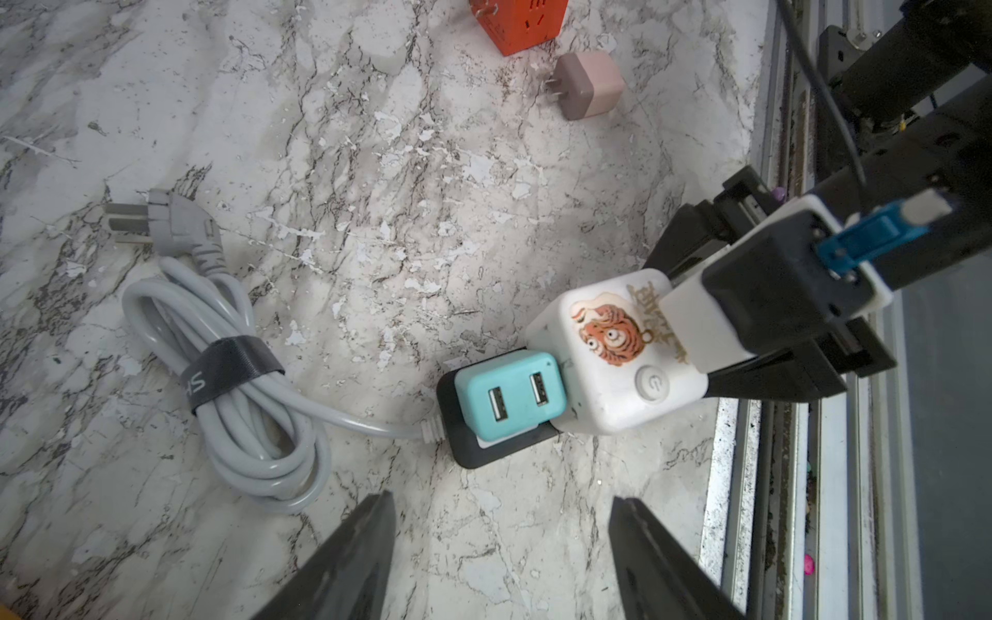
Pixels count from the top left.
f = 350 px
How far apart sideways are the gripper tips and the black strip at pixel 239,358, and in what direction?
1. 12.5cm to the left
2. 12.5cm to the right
1. 12.5cm to the left
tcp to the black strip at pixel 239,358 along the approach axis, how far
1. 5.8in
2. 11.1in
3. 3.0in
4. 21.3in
3. 3.0in
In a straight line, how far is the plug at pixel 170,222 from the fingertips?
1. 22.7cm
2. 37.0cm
1. 22.7cm
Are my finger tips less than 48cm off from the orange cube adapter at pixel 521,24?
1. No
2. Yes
2. Yes
